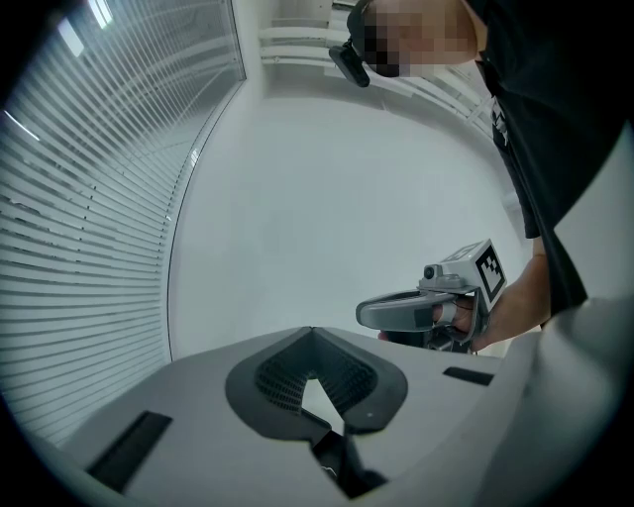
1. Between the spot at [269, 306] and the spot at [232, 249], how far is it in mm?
272
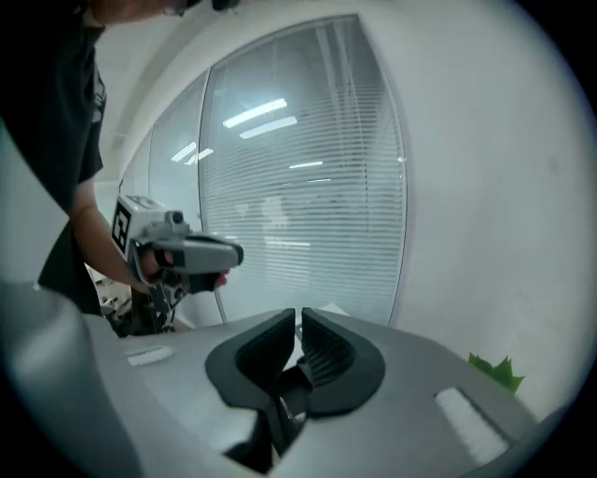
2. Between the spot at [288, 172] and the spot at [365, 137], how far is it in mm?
357
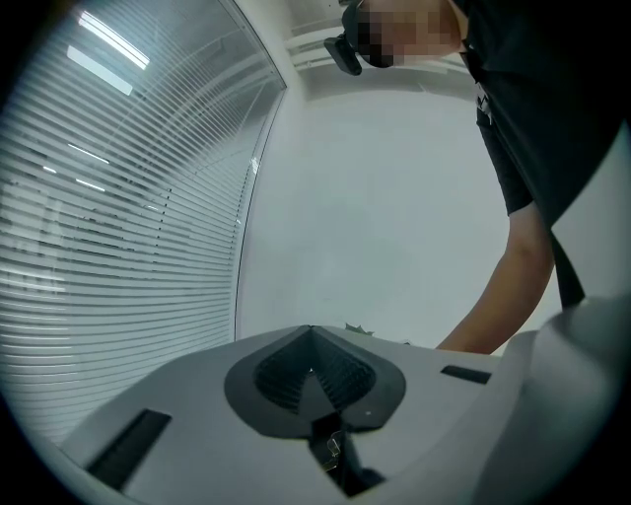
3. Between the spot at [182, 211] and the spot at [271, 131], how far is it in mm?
688
